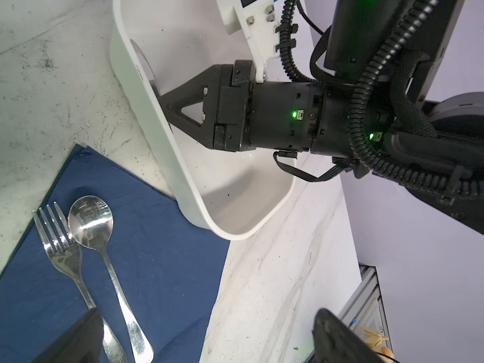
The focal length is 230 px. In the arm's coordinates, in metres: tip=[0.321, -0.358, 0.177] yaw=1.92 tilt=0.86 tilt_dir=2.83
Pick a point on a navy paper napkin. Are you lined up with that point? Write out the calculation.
Navy paper napkin: pixel (168, 257)
Going straight down, the gripper lands at: (113, 274)
Error right in the picture ≈ 0.056 m
Error up in the picture ≈ 0.011 m
Picture right, in the arm's axes = (cos(yaw), sin(yaw)) = (cos(1.92), sin(1.92)) = (-0.342, 0.940)
Picture up, in the arm's axes = (-sin(yaw), cos(yaw)) = (-0.940, -0.342)
Move = error right · picture right + error up · picture up = 0.056 · (-0.342, 0.940) + 0.011 · (-0.940, -0.342) = (-0.029, 0.049) m
New position = tip + move = (0.321, -0.358) + (-0.029, 0.049) = (0.292, -0.309) m
Length of the move = √((-0.029)² + 0.049²) = 0.057 m
Lined up (within 0.02 m)? 0.057 ≥ 0.02, so no
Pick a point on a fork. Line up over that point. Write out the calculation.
Fork: pixel (61, 247)
Going straight down, the gripper lands at: (113, 274)
Error right in the picture ≈ -0.043 m
Error up in the picture ≈ 0.024 m
Picture right, in the arm's axes = (cos(yaw), sin(yaw)) = (cos(1.92), sin(1.92)) = (-0.342, 0.940)
Picture up, in the arm's axes = (-sin(yaw), cos(yaw)) = (-0.940, -0.342)
Move = error right · picture right + error up · picture up = -0.043 · (-0.342, 0.940) + 0.024 · (-0.940, -0.342) = (-0.008, -0.049) m
New position = tip + move = (0.321, -0.358) + (-0.008, -0.049) = (0.313, -0.407) m
Length of the move = √((-0.008)² + (-0.049)²) = 0.050 m
Lined up to begin with (within 0.02 m)? 0.050 ≥ 0.02, so no
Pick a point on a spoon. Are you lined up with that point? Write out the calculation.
Spoon: pixel (91, 214)
Going straight down, the gripper lands at: (113, 274)
Error right in the picture ≈ -0.026 m
Error up in the picture ≈ 0.050 m
Picture right, in the arm's axes = (cos(yaw), sin(yaw)) = (cos(1.92), sin(1.92)) = (-0.342, 0.940)
Picture up, in the arm's axes = (-sin(yaw), cos(yaw)) = (-0.940, -0.342)
Move = error right · picture right + error up · picture up = -0.026 · (-0.342, 0.940) + 0.050 · (-0.940, -0.342) = (-0.038, -0.042) m
New position = tip + move = (0.321, -0.358) + (-0.038, -0.042) = (0.283, -0.400) m
Length of the move = √((-0.038)² + (-0.042)²) = 0.057 m
Lined up (within 0.02 m)? 0.057 ≥ 0.02, so no
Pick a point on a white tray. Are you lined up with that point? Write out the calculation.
White tray: pixel (229, 189)
Going straight down, the gripper lands at: (113, 274)
Error right in the picture ≈ 0.144 m
Error up in the picture ≈ 0.090 m
Picture right, in the arm's axes = (cos(yaw), sin(yaw)) = (cos(1.92), sin(1.92)) = (-0.342, 0.940)
Picture up, in the arm's axes = (-sin(yaw), cos(yaw)) = (-0.940, -0.342)
Move = error right · picture right + error up · picture up = 0.144 · (-0.342, 0.940) + 0.090 · (-0.940, -0.342) = (-0.134, 0.105) m
New position = tip + move = (0.321, -0.358) + (-0.134, 0.105) = (0.187, -0.253) m
Length of the move = √((-0.134)² + 0.105²) = 0.170 m
Lined up (within 0.02 m)? 0.170 ≥ 0.02, so no
